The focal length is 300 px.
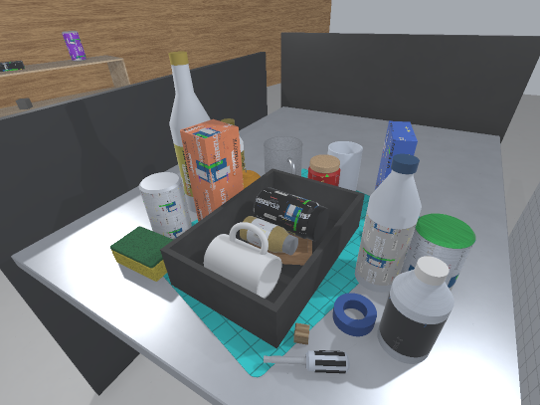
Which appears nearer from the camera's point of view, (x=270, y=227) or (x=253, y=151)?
(x=270, y=227)

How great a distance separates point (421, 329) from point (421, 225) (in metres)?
0.145

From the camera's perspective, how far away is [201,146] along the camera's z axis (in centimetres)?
47.7

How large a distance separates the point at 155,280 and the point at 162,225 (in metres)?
0.107

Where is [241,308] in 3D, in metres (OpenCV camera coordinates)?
(-0.038, 0.138, 0.378)

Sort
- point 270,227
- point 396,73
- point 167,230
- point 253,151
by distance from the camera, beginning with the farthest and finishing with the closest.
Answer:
point 396,73 → point 253,151 → point 167,230 → point 270,227

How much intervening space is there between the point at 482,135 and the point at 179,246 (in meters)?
0.997

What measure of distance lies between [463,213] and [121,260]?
2.173 ft

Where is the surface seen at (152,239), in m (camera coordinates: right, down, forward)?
(-0.203, 0.064, 0.508)

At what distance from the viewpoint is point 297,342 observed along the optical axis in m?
0.380

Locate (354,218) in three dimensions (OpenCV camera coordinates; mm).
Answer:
(149, 29, 531)

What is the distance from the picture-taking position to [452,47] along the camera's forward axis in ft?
2.984

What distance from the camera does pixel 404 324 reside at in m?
0.329

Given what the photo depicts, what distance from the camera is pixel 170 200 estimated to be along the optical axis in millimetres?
518

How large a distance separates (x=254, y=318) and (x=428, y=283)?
0.205 m

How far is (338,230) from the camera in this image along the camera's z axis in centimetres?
46.2

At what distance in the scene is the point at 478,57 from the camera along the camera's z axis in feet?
2.921

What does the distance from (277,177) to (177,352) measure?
0.377 m

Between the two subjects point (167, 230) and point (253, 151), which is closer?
point (167, 230)

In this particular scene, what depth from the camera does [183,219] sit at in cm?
55.4

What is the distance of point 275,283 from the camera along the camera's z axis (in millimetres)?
454

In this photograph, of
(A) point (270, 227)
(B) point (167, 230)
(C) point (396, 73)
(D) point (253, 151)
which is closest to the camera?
(A) point (270, 227)
